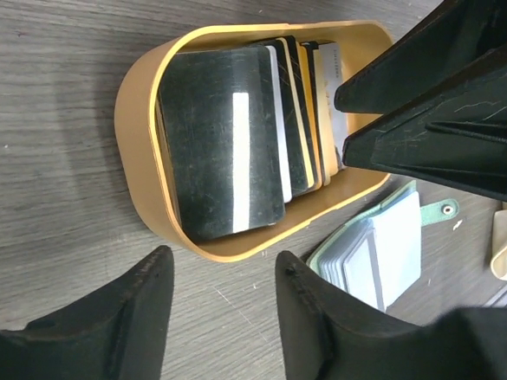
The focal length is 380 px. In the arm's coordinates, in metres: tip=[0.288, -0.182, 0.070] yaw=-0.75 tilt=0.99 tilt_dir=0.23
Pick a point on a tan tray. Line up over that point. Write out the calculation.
Tan tray: pixel (362, 38)
Going straight down, the gripper lands at: (202, 249)
Offset right in the image ≈ 0.128 m
Offset up in the image ≈ 0.115 m
Image right, in the arm's axes = (cos(yaw), sin(yaw)) = (cos(-0.75), sin(-0.75)) = (0.732, -0.682)
Image up, in the arm's axes = (-sin(yaw), cos(yaw)) = (0.682, 0.732)
Move = offset right × image right + offset up × image up = 0.128 × (0.732, -0.682) + 0.115 × (0.682, 0.732) = (0.172, -0.003) m
Goal = tip + move = (0.288, -0.182) + (0.172, -0.003) = (0.460, -0.185) m
Length of the move = √(0.172² + (-0.003)²) = 0.172 m
Lined up already (within 0.02 m)? 0.172 ≥ 0.02, so no
